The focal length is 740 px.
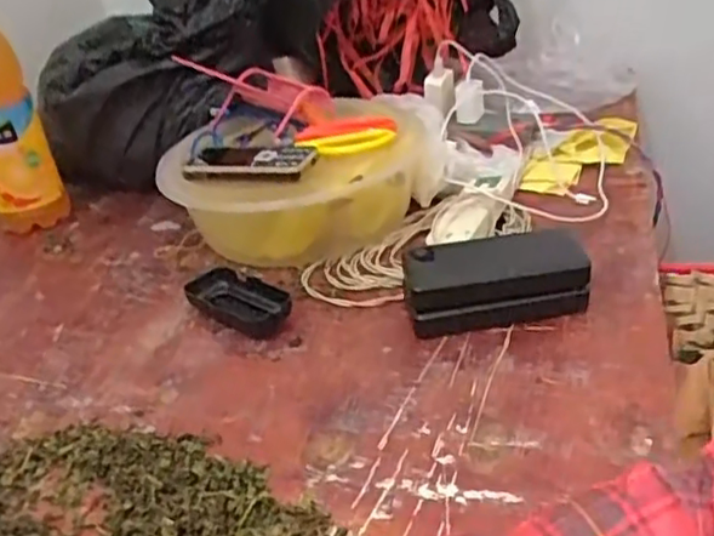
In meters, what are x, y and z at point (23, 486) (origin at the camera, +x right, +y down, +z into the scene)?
(-0.238, 0.157, 0.536)

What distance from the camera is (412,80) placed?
1065mm

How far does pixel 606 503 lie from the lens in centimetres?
34.8

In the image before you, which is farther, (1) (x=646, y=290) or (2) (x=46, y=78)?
(2) (x=46, y=78)

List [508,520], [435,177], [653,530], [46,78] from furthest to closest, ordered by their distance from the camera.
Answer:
[46,78]
[435,177]
[508,520]
[653,530]

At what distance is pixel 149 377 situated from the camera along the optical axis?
635 millimetres

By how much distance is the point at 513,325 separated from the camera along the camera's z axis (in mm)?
619

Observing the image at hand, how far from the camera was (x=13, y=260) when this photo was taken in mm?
848

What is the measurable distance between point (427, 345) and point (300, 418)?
12.8 cm

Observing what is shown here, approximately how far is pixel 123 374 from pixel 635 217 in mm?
517

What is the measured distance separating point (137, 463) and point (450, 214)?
1.254 ft

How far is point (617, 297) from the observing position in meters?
0.633

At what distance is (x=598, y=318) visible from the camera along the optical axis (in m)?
0.614

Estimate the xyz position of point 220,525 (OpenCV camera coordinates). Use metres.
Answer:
(-0.087, 0.165, 0.471)

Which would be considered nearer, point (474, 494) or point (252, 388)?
point (474, 494)

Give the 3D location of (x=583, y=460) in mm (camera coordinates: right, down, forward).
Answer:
(154, 131, 490)

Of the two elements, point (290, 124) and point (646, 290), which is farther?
point (290, 124)

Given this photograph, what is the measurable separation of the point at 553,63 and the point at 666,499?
2.532ft

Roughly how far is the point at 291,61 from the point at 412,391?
60.2cm

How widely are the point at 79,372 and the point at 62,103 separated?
0.388 meters

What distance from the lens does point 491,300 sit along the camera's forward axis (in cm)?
61.1

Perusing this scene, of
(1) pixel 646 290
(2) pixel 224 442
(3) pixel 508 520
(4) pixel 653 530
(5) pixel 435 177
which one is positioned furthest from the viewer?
(5) pixel 435 177

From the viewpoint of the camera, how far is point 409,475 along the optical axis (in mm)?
498
